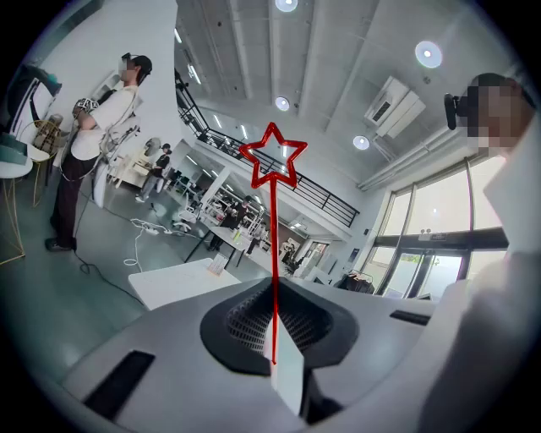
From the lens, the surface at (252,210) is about 4.7 m away.
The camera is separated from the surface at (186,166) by 5.2 m.
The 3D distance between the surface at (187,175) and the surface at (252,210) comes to 3.7 m.
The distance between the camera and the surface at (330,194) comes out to 4.5 m.
